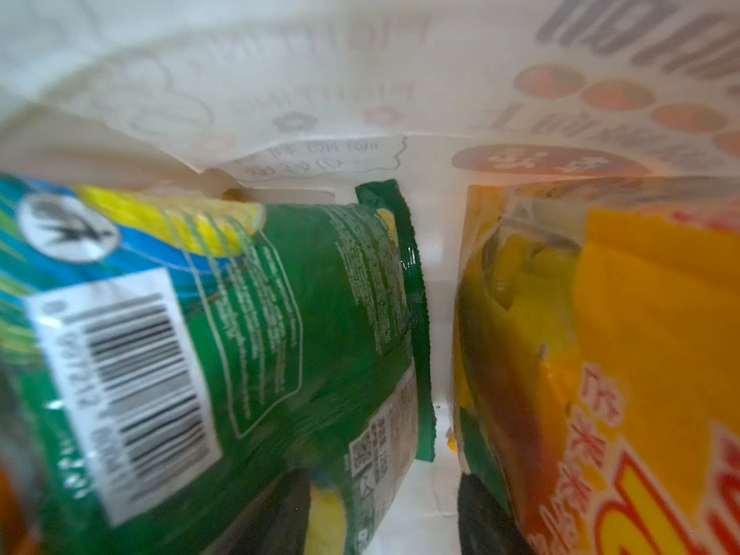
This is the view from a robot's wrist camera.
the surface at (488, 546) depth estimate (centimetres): 7
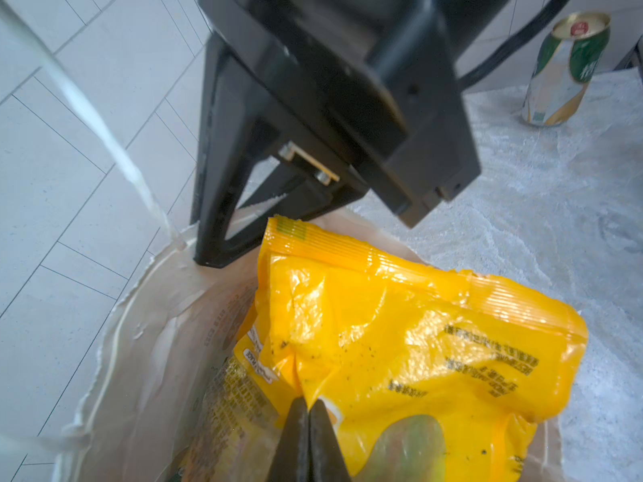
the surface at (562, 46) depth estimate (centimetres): 37
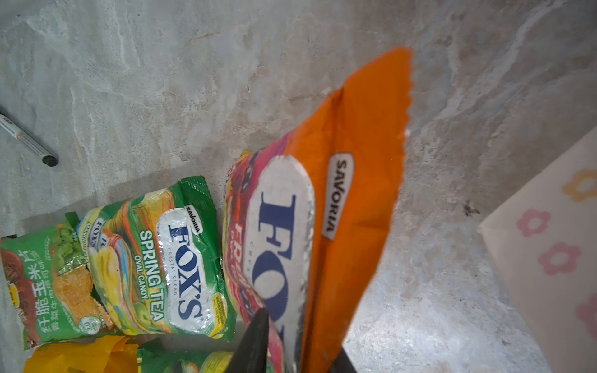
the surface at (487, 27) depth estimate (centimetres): 14
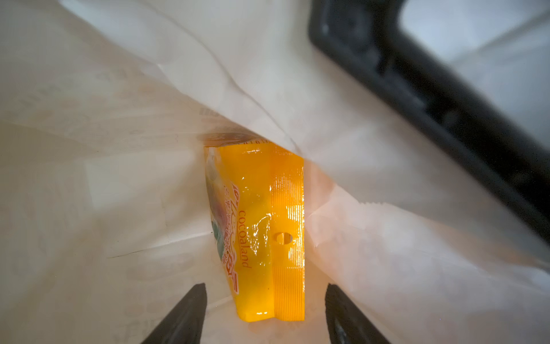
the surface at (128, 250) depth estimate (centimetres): 24
